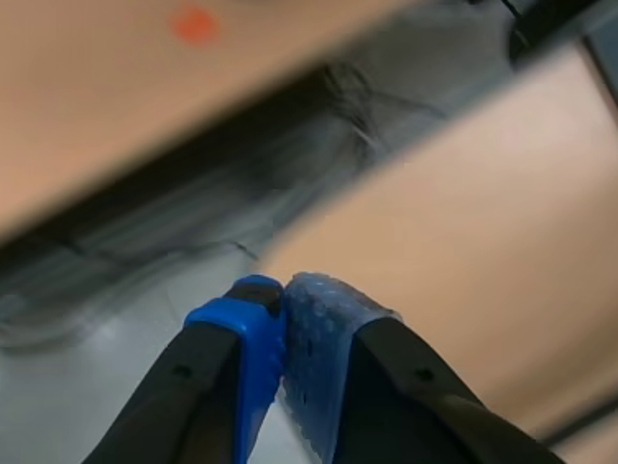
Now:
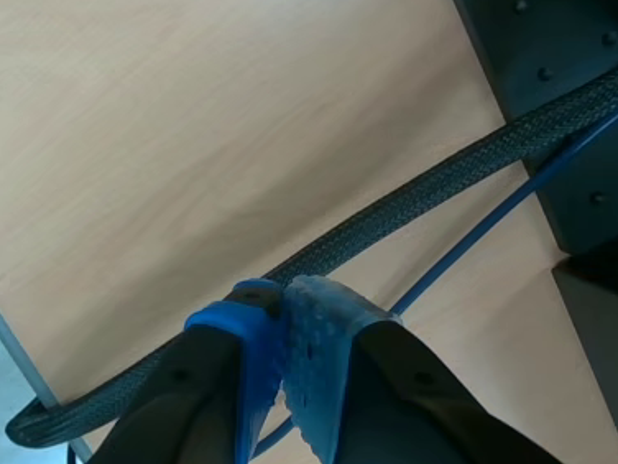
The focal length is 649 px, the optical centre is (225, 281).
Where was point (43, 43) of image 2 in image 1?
[368, 251]
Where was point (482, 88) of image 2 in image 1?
out of view
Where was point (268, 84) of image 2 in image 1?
[531, 282]
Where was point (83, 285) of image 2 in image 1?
hidden
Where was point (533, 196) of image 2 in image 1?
out of view
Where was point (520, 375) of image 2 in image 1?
out of view
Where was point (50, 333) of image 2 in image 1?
out of view
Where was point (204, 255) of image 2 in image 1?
hidden
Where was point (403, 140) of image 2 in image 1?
out of view
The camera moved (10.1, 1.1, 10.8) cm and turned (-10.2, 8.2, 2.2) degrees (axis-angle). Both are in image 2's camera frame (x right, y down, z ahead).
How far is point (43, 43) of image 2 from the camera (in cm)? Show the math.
In image 1: (368, 251)
Lens distortion: small
Without the rotation = (368, 251) rotated by (10.2, -8.2, -2.2) degrees = (272, 131)
Disparity in x = 272 - 43 = 229 px
Pixels from centre = 272 - 225 = 47 px
Depth = (focal length * move right - pixels from centre * move ahead) / disparity = (649 * 10.1 - 47 * 10.8) / 229 = (6554.9 - 507.6) / 229 = 6047.3 / 229 = 26.4 cm
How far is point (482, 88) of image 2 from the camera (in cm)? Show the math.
In image 1: out of view, so can't triangulate
Depth ≈ 27.7 cm
